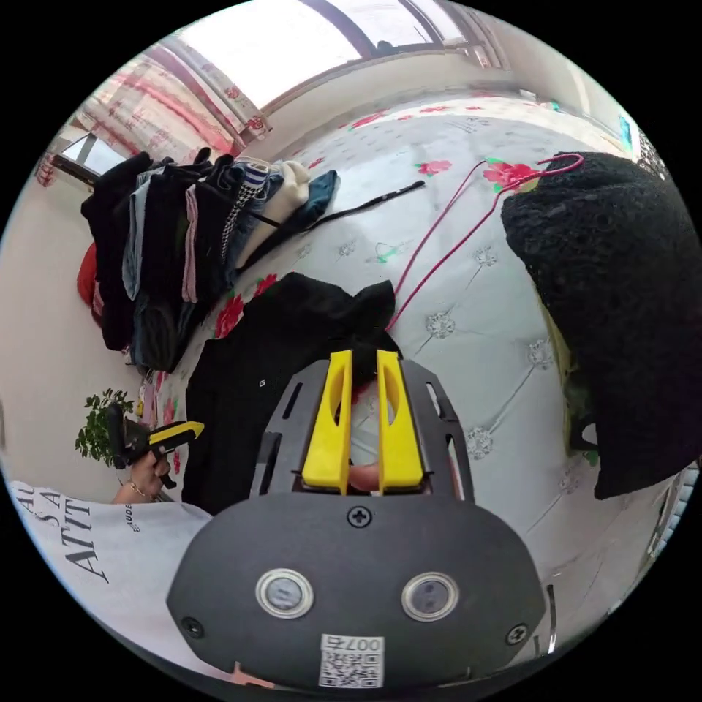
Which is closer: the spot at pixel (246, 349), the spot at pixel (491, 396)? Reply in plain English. The spot at pixel (491, 396) is nearer the lens.
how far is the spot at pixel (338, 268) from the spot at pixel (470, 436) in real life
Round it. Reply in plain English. About 12 inches.
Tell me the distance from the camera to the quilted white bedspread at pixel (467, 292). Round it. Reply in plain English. Its depth is about 9 inches.
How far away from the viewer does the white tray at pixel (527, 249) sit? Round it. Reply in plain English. I don't see the white tray anywhere in the frame.
